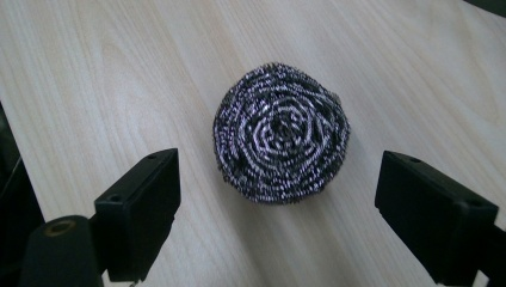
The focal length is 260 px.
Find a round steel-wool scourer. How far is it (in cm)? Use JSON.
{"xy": [282, 128], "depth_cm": 10.1}
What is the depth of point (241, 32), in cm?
15.0
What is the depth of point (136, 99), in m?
0.147
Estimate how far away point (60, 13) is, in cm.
15.6
